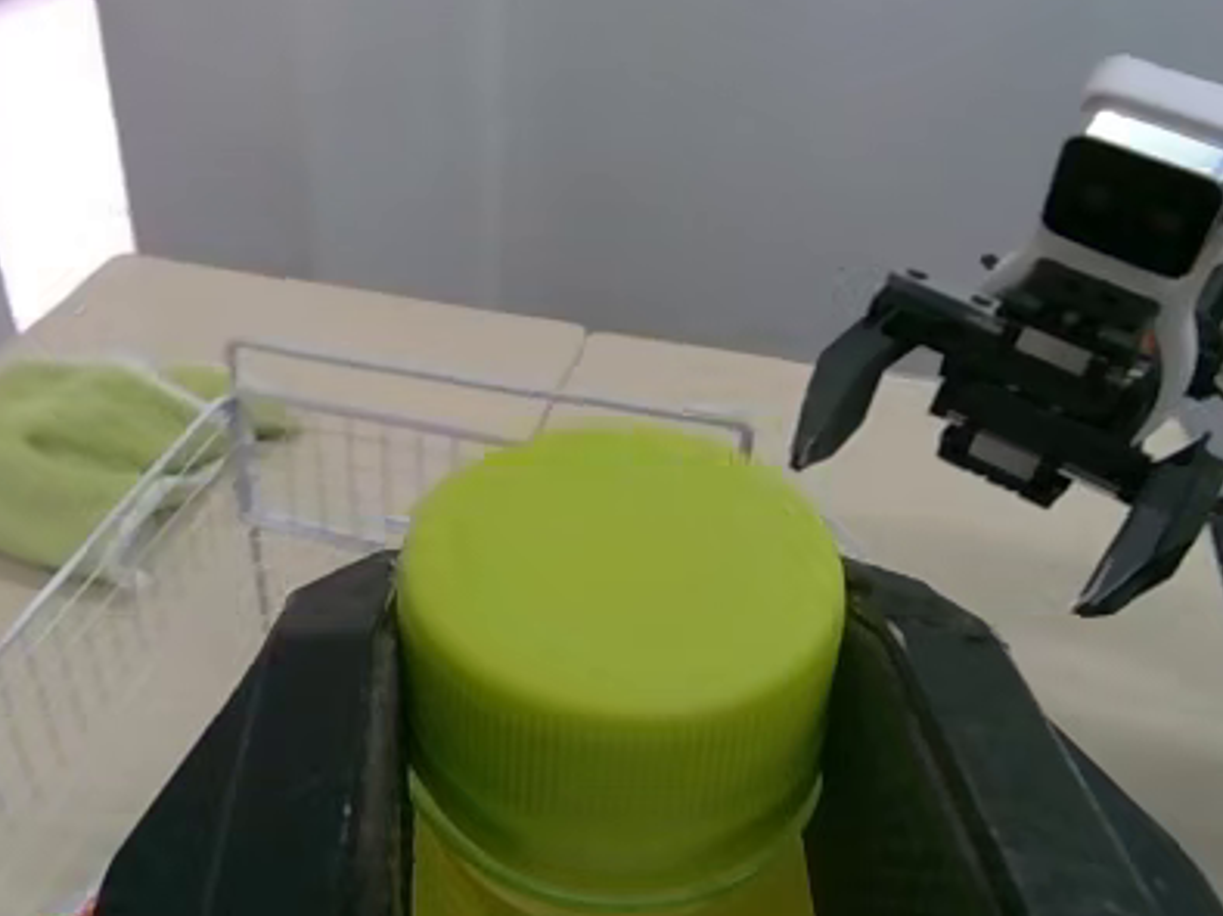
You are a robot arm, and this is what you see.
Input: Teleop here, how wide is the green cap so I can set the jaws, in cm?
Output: 2.8 centimetres
